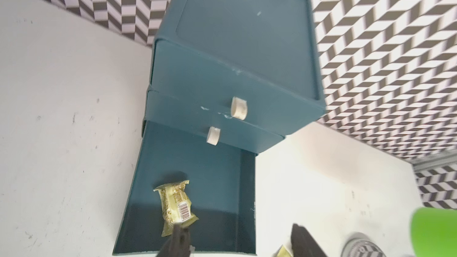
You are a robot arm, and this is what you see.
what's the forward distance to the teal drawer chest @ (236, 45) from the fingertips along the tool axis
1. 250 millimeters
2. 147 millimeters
2. 147 millimeters

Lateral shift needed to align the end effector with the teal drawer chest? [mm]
10 millimeters to the right.

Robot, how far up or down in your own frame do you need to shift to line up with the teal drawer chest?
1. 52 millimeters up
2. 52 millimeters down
1. 52 millimeters up

